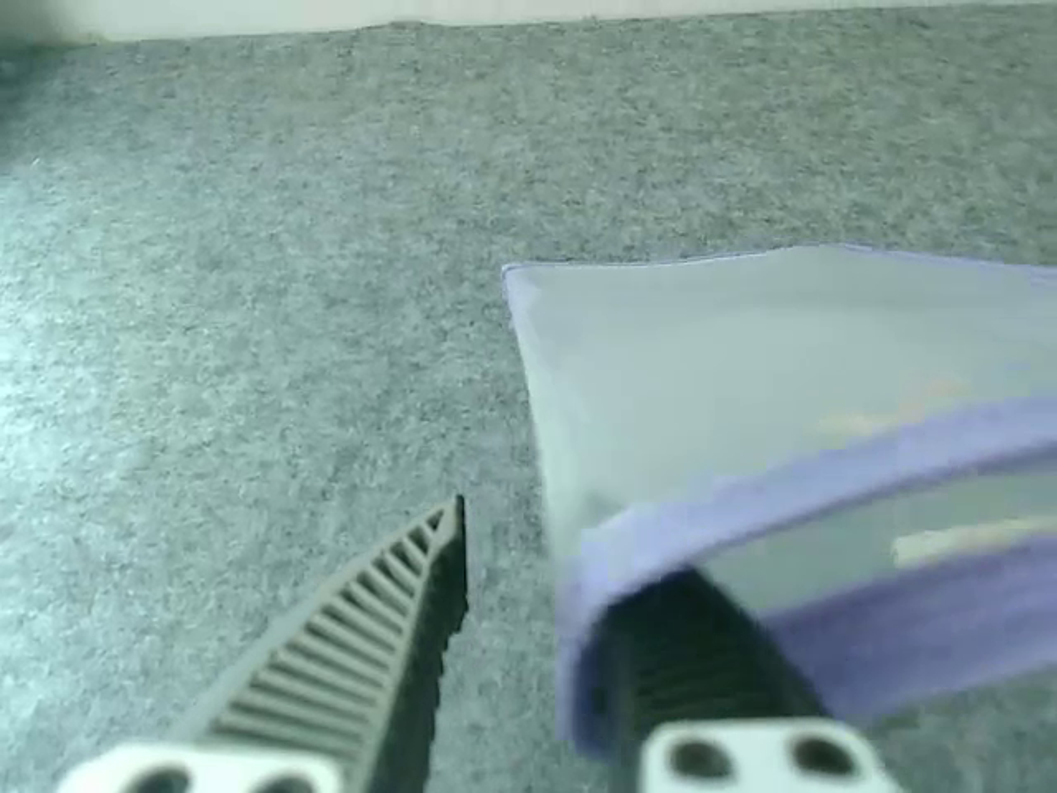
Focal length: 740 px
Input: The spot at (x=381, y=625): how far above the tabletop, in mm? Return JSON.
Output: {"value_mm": 130}
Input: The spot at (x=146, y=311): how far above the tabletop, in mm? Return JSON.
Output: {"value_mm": 0}
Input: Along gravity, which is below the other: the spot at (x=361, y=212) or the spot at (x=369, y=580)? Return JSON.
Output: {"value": "spot at (x=361, y=212)"}
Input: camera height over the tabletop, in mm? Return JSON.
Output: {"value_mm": 225}
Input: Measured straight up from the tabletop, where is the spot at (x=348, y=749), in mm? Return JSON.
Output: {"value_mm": 141}
